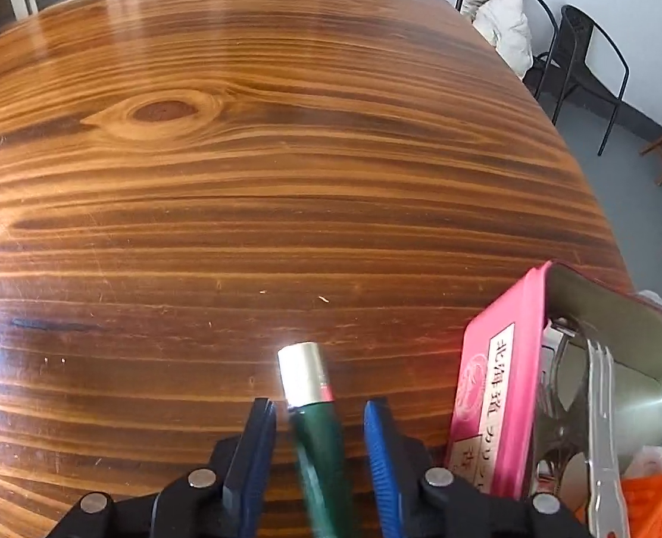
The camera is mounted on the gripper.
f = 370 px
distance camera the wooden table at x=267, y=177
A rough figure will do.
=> 19 cm
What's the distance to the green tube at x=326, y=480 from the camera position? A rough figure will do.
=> 10 cm
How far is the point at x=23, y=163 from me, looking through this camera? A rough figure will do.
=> 18 cm
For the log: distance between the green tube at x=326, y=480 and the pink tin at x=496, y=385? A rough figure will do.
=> 6 cm
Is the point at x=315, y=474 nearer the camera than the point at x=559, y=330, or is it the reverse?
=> The point at x=315, y=474
